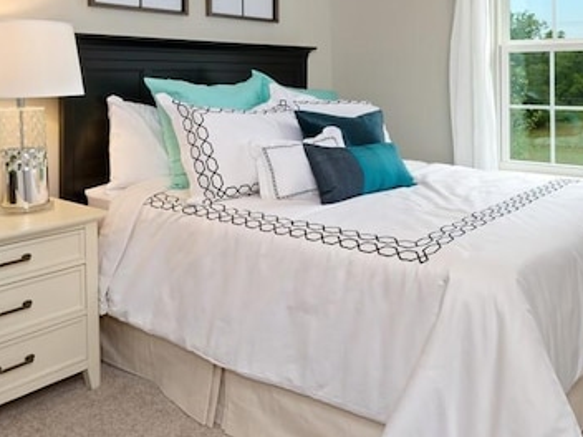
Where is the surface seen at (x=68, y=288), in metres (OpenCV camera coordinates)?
(-0.81, 0.25, 2.52)

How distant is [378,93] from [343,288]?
8.30 feet

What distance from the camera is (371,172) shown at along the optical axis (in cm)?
266

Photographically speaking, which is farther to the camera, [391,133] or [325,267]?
[391,133]

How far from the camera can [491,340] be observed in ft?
5.36

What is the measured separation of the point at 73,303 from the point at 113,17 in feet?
4.63

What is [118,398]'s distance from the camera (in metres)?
2.59

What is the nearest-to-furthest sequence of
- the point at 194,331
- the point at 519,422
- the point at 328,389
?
1. the point at 519,422
2. the point at 328,389
3. the point at 194,331

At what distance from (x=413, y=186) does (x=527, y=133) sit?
1311 millimetres

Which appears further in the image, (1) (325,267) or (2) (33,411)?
(2) (33,411)

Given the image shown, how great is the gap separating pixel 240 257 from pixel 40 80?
1.00 meters

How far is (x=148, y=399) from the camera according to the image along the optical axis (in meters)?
2.57

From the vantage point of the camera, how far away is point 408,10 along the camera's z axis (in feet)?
13.1

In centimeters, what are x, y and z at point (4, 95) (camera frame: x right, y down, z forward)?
(-101, -44, 239)

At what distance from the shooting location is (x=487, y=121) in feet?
12.0

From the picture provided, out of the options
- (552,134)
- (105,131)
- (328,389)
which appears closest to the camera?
(328,389)

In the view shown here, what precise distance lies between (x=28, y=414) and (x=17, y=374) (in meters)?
0.17

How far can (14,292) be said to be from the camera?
236cm

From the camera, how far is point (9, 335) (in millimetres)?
2372

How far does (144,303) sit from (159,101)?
0.87 meters

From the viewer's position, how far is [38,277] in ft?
7.96

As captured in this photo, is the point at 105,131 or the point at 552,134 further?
the point at 552,134

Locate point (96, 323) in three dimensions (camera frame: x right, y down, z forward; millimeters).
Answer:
(-740, 397, 2639)
